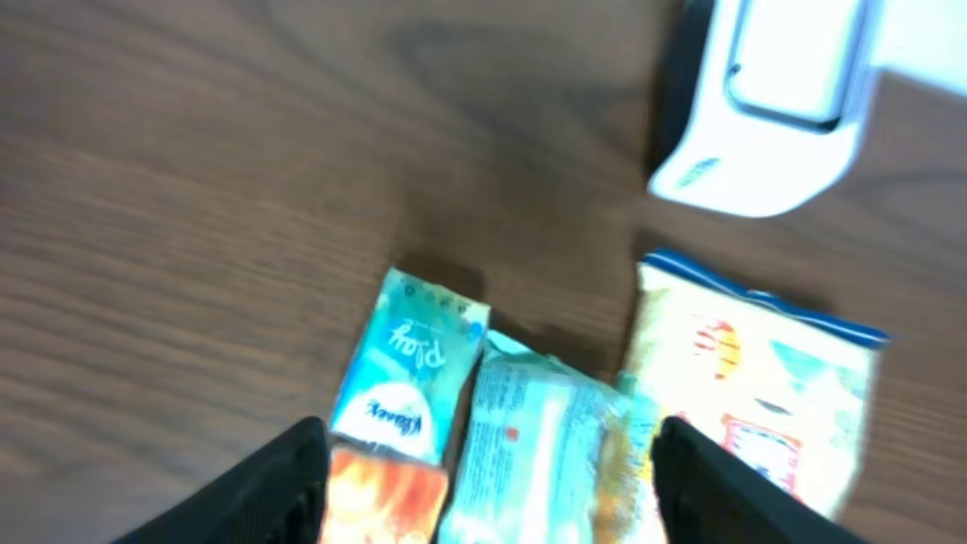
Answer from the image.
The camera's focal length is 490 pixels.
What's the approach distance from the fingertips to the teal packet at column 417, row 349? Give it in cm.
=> 10.8 cm
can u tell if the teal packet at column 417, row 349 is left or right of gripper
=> left
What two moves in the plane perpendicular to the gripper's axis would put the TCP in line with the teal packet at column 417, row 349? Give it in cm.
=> left 3.0 cm, down 5.3 cm
